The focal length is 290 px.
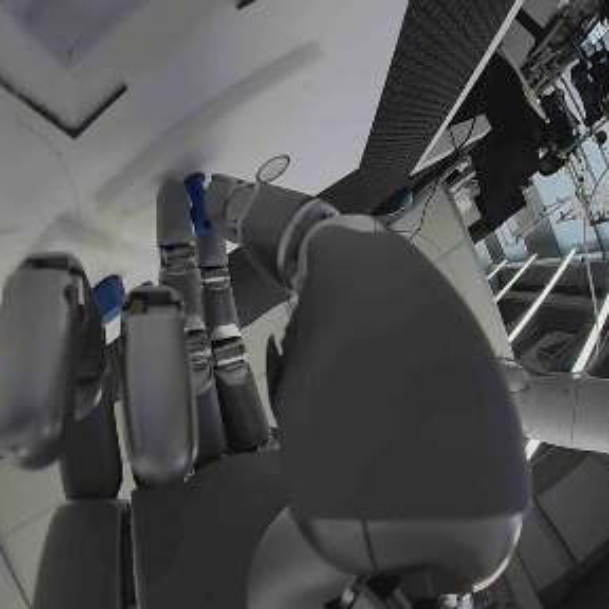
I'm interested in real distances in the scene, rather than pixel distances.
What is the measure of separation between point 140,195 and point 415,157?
380 millimetres

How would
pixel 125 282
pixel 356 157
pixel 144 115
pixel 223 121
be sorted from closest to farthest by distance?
pixel 144 115
pixel 223 121
pixel 125 282
pixel 356 157

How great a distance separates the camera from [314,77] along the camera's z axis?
0.114 m

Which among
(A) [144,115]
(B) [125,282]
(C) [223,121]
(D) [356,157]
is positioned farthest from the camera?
(D) [356,157]

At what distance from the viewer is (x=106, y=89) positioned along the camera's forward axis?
6.2 centimetres

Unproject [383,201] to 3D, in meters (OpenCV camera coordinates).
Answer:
(0.167, -0.168, 0.571)

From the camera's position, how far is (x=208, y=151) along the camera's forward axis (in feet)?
0.390

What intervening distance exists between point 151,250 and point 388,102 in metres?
0.185

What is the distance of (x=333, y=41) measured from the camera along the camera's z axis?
0.101 m

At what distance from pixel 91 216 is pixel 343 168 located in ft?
0.657

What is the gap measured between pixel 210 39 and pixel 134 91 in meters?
0.028

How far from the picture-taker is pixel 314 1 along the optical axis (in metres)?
0.078

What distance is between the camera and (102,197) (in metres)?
0.100

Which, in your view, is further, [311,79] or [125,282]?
[125,282]

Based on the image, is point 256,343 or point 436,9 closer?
point 436,9

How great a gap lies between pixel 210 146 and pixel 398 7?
102mm

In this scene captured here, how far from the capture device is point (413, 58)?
0.148m

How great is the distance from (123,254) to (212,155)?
2.99 inches

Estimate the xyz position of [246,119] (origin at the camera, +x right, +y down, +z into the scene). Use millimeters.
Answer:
(-25, -66, 116)

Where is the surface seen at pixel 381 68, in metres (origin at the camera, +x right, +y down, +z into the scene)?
(0.046, -0.105, 0.138)

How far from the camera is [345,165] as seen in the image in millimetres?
239

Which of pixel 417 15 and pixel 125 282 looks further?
pixel 125 282

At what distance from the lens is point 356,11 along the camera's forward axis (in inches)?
3.59
